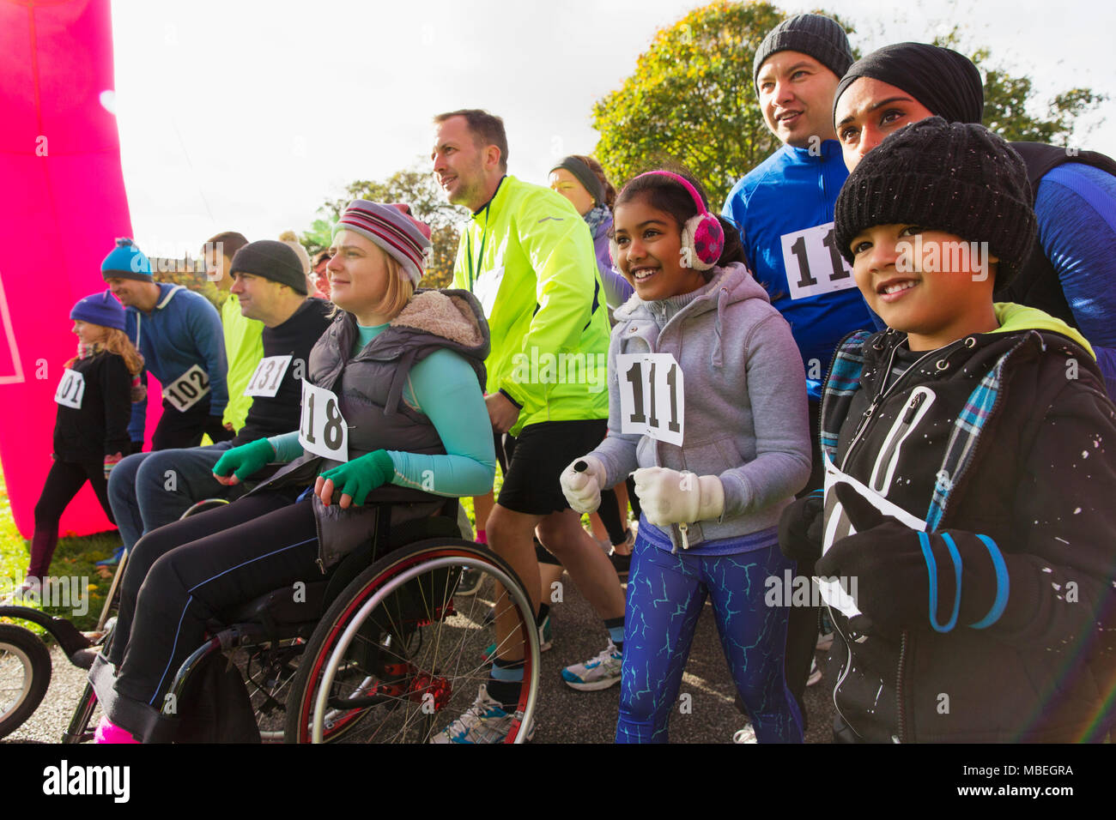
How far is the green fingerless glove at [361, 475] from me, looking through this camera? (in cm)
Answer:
Around 133 cm
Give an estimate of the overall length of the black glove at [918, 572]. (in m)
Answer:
Around 0.19 m
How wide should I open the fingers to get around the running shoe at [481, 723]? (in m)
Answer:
Around 0.12 m
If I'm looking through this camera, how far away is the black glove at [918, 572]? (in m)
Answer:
Around 0.79 m
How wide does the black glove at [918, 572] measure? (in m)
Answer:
Around 0.11 m
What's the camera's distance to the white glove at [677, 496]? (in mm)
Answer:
Around 1109 mm
